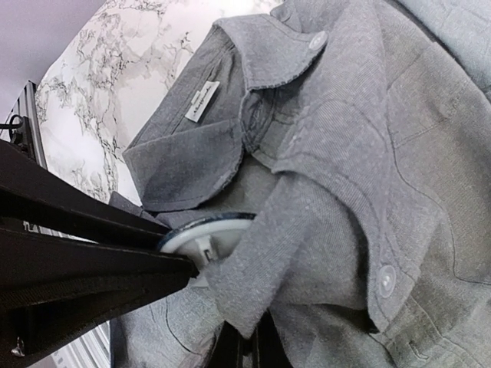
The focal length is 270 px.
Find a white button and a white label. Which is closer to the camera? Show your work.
White button: pixel (319, 38), depth ~ 11.1 cm
White label: pixel (202, 99), depth ~ 18.4 cm
Compare the depths: 11.1 < 18.4
Closer: white button
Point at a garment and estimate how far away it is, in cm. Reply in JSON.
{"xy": [364, 251], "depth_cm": 6.2}
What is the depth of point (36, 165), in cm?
5.9
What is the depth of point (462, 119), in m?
0.100
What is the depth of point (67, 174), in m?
0.242
